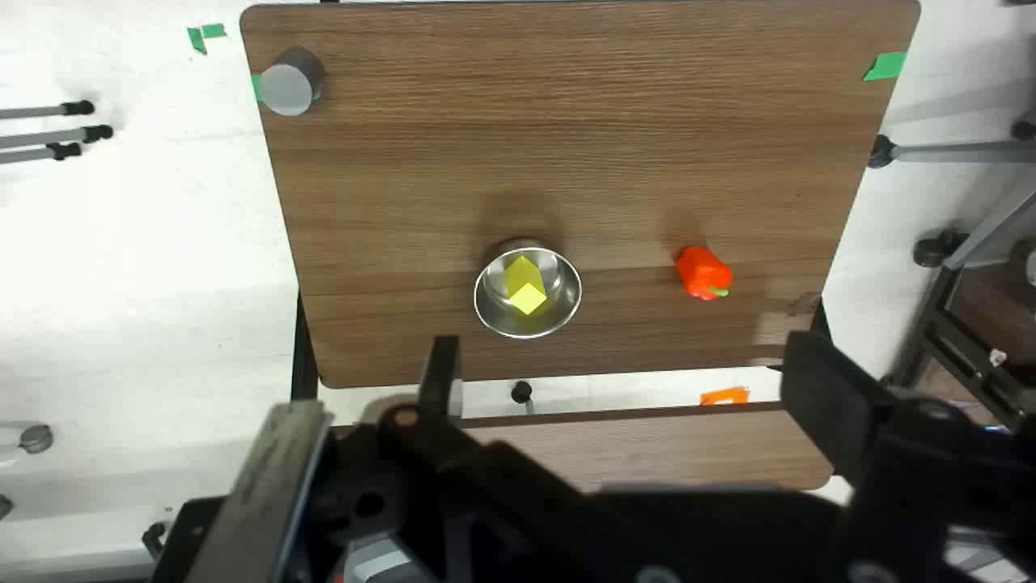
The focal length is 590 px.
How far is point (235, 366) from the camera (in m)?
1.673
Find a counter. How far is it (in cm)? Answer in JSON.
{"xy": [566, 146], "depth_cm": 61.1}
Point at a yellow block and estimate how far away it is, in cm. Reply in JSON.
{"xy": [525, 285], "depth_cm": 65.2}
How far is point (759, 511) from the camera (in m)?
0.092
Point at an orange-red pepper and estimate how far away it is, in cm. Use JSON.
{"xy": [702, 272], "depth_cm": 64.7}
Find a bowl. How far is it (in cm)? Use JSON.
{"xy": [559, 287], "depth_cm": 70.5}
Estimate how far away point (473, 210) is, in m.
0.644
